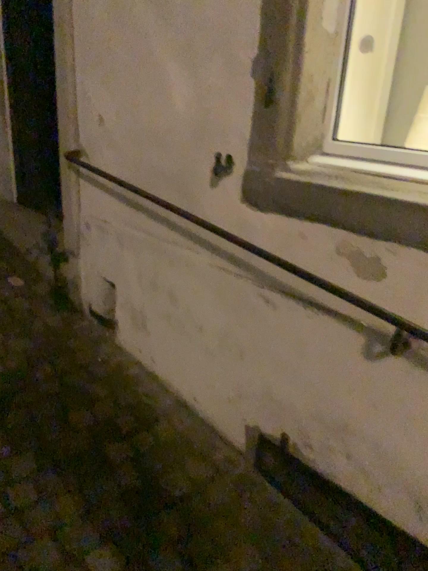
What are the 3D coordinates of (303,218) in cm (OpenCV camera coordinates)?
(25, -17, 134)

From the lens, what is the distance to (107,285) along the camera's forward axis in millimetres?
2150

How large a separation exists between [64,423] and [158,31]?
140cm

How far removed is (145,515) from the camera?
4.73 feet

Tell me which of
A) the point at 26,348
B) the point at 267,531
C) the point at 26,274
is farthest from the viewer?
the point at 26,274

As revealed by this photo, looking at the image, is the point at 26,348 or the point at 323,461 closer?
the point at 323,461

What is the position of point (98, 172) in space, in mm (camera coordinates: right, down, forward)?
(-494, -461, 2055)

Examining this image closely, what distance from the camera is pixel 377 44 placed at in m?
1.78

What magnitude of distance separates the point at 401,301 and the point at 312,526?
79 centimetres

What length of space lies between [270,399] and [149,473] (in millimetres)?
464

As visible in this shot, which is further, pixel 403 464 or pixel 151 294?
pixel 151 294

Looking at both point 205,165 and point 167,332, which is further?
point 167,332

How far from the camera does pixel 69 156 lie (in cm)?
216

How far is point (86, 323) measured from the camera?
2.28 meters

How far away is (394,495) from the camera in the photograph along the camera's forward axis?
1.27 meters

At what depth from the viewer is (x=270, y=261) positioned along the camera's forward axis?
144 cm

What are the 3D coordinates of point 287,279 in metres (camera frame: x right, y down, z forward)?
(0.22, 0.00, 1.41)

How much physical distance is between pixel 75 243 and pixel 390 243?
161 cm

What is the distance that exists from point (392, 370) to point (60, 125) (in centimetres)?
178

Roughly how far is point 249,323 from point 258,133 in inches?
23.1

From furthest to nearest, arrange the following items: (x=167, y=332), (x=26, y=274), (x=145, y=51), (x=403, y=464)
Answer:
1. (x=26, y=274)
2. (x=167, y=332)
3. (x=145, y=51)
4. (x=403, y=464)

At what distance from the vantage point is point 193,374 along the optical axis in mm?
1812

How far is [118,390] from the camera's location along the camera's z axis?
1908mm
